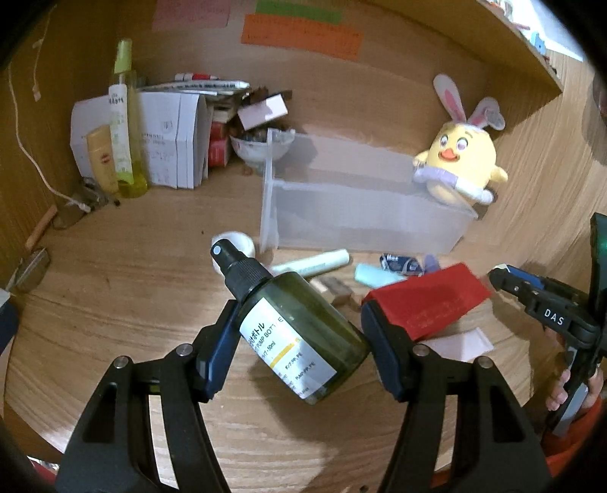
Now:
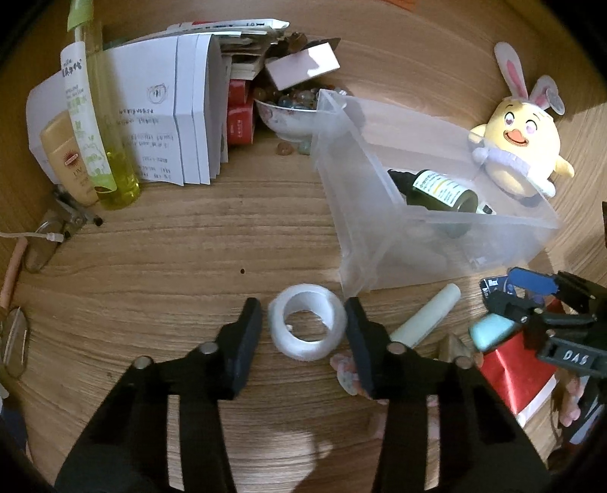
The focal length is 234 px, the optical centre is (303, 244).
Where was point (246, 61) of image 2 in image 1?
[223, 109]
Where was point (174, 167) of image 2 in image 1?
[172, 175]
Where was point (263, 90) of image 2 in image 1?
[235, 129]
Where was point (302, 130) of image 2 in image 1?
[259, 158]
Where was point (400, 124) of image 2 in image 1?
[328, 151]
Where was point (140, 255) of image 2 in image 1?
[143, 222]
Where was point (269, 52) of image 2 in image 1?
[241, 101]
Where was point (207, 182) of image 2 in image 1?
[191, 187]
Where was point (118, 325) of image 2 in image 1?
[122, 255]
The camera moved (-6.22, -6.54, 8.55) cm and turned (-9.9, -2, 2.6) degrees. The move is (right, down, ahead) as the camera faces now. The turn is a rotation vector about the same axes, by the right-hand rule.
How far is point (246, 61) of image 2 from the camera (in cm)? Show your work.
Same point in image 1: (223, 109)
Lens distortion: too large to triangulate
Depth by eye ~ 15.8 cm
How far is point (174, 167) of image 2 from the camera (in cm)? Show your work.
Same point in image 1: (172, 175)
Lens distortion: too large to triangulate
Depth by eye ~ 17.4 cm
